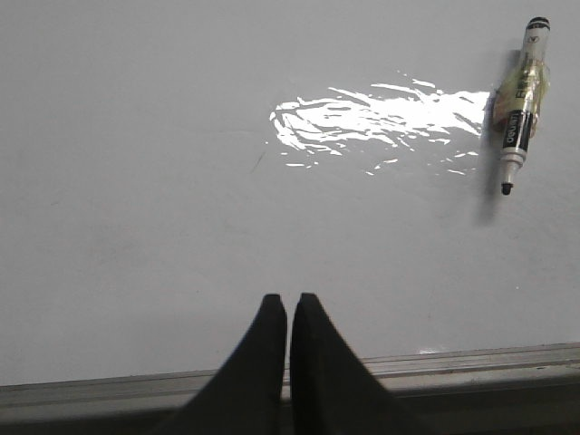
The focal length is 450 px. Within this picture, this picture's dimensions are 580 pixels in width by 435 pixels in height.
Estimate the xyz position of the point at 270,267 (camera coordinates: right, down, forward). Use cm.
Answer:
(-1.2, 4.1, 26.9)

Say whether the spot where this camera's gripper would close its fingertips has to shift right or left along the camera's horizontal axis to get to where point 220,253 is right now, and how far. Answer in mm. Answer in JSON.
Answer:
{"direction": "left", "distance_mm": 42}

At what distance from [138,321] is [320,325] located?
0.634 ft

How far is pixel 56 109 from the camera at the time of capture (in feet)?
0.956

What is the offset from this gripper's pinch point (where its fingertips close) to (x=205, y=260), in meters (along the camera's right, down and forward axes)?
(-0.051, 0.004, 0.152)

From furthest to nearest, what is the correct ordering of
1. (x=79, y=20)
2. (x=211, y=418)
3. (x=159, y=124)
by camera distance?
(x=79, y=20)
(x=159, y=124)
(x=211, y=418)

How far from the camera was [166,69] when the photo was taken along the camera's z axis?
307 mm

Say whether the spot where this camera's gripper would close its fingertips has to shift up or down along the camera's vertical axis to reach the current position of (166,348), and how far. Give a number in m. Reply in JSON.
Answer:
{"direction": "down", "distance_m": 0.052}

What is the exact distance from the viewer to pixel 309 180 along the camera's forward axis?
0.288 metres

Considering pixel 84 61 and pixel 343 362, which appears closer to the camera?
pixel 343 362

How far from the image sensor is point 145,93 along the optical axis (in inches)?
11.79

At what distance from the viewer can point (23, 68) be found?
29.9 cm

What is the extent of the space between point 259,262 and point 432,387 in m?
0.121

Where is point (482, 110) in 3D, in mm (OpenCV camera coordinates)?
(133, -62, 312)

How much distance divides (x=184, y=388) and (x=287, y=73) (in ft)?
0.691

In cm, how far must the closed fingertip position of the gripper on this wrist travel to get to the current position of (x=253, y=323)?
2.3

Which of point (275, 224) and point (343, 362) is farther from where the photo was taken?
point (275, 224)

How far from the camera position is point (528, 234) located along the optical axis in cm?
28.5

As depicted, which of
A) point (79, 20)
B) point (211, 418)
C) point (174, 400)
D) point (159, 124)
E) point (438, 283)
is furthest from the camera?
point (79, 20)

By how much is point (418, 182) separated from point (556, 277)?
101 mm

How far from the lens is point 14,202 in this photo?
27.1 centimetres

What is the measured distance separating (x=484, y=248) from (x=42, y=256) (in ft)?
0.874

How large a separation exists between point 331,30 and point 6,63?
8.75 inches

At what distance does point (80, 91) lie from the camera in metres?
0.297

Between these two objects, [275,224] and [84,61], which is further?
[84,61]

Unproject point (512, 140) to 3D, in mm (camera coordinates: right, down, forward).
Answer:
(137, -36, 278)

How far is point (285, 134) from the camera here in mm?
297
